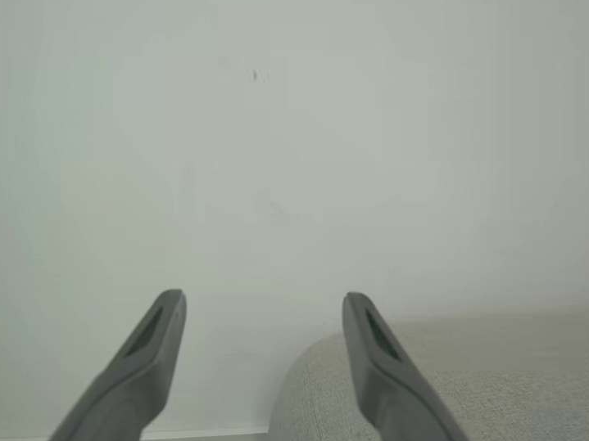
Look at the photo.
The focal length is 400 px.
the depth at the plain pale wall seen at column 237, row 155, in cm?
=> It's about 49.8 cm away.
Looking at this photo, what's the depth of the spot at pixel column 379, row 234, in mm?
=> 547 mm from the camera.
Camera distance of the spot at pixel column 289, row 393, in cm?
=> Roughly 38.7 cm from the viewpoint.
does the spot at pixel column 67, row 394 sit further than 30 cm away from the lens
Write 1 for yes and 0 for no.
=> 1
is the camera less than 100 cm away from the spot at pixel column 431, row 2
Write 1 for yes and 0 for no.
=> 1
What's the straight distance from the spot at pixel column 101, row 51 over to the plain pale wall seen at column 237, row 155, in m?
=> Just about 0.184 m.
